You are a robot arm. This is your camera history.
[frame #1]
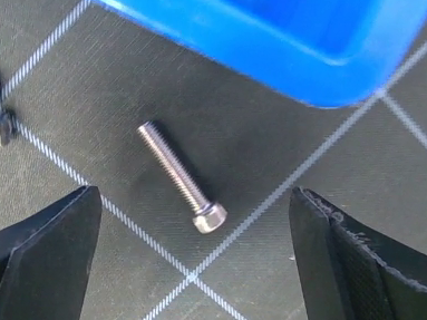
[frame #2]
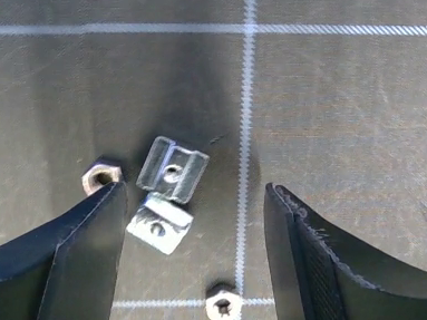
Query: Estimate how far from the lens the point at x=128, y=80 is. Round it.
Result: 15 cm
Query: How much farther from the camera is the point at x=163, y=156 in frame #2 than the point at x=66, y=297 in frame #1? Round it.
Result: 4 cm
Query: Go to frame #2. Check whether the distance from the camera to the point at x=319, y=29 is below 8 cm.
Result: no
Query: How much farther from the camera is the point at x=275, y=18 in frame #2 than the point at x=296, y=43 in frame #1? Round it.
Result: 6 cm
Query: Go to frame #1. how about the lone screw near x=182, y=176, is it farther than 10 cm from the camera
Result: yes
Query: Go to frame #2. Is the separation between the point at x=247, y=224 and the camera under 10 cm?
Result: no
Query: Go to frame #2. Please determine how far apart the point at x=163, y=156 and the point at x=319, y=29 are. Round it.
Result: 7 cm
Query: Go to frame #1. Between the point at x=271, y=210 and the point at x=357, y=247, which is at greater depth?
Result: the point at x=271, y=210
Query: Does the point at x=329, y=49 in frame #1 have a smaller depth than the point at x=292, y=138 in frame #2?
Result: yes
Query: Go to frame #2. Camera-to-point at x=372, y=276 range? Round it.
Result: 7 cm
